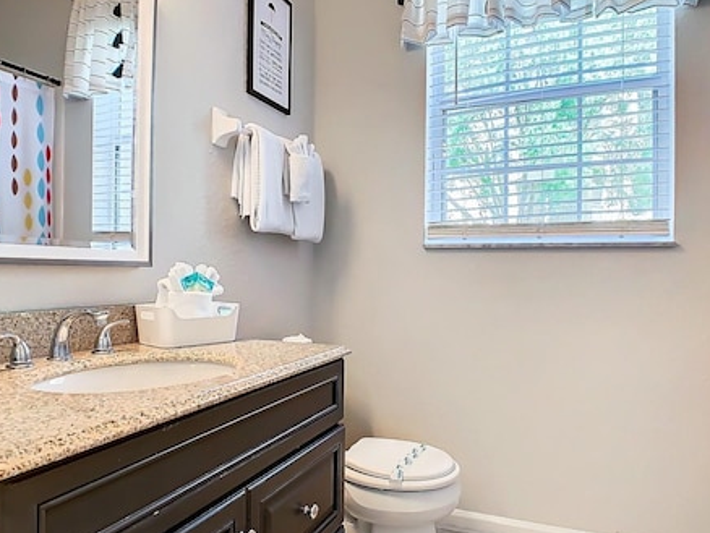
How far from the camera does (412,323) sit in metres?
2.36

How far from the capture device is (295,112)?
7.67 ft

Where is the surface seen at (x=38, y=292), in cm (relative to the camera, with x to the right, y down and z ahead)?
(-71, 6, 119)

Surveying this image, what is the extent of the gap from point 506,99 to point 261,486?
1.81 meters

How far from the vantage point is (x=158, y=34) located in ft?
5.03

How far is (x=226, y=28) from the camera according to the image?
185 centimetres

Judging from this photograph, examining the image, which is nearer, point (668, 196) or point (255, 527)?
point (255, 527)

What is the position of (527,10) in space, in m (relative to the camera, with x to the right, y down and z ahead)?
(0.65, -0.98, 2.13)

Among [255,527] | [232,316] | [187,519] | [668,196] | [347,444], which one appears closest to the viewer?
[187,519]

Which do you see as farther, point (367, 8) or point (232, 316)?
point (367, 8)

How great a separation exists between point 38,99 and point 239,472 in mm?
944

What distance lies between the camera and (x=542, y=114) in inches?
86.4

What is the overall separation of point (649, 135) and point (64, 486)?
215 centimetres

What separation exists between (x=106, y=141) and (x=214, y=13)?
26.7 inches

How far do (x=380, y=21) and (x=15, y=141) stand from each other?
1.70 m

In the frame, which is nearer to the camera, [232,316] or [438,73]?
[232,316]

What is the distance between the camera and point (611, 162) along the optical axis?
210 cm

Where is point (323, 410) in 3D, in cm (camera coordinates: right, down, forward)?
(-8, 35, 132)

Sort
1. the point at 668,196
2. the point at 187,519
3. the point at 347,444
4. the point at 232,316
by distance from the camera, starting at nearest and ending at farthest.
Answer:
the point at 187,519
the point at 232,316
the point at 668,196
the point at 347,444

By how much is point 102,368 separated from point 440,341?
4.79 feet

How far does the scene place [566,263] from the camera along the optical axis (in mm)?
2146

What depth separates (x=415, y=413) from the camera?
2347mm

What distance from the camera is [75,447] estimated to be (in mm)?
617
